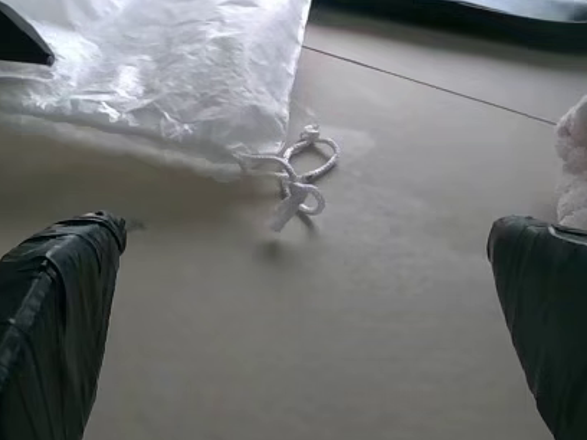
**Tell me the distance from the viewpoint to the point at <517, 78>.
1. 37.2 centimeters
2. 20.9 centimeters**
1. 37.2 centimeters

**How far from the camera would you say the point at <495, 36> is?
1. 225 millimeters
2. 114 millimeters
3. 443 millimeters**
3. 443 millimeters

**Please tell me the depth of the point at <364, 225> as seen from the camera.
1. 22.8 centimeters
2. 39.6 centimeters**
1. 22.8 centimeters

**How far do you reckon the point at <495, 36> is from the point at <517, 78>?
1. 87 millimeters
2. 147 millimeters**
1. 87 millimeters

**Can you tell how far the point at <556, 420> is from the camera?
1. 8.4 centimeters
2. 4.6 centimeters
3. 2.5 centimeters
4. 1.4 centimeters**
1. 8.4 centimeters

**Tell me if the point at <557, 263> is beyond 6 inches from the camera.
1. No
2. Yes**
1. No

